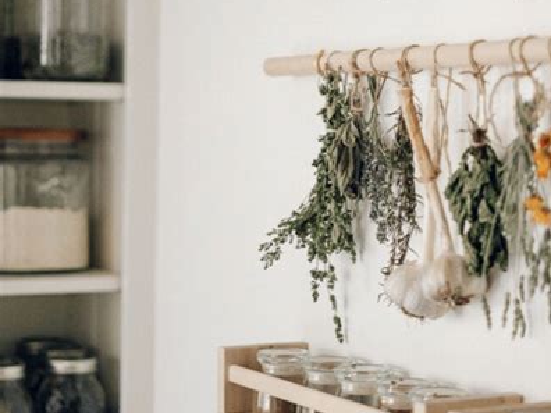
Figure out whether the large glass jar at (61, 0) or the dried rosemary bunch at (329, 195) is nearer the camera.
The dried rosemary bunch is in front.

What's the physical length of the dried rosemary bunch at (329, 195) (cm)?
close to 35.2 cm

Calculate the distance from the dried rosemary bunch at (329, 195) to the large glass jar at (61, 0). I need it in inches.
33.6 in

